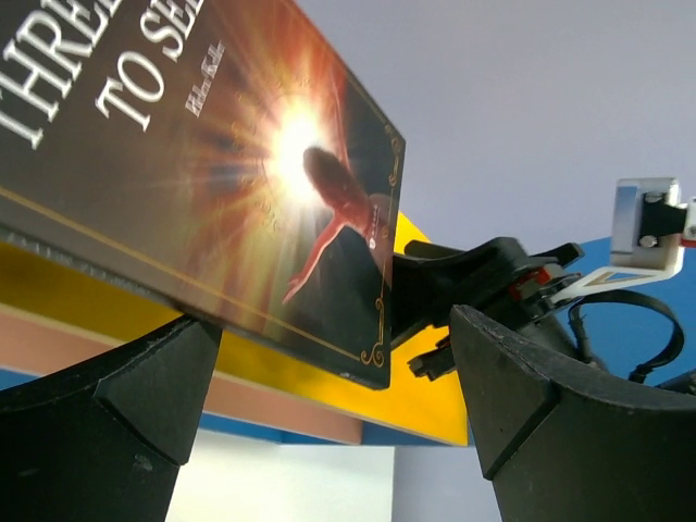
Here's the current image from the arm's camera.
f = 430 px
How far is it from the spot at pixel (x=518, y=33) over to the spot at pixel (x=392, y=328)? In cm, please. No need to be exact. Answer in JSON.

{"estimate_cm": 37}

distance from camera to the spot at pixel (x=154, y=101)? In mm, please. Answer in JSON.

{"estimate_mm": 125}

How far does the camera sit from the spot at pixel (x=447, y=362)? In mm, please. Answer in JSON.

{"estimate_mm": 222}

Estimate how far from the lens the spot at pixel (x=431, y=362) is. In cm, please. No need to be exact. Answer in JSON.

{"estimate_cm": 22}

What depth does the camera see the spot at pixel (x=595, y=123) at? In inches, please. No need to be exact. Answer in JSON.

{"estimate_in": 20}

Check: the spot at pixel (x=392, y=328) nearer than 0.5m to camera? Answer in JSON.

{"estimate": true}

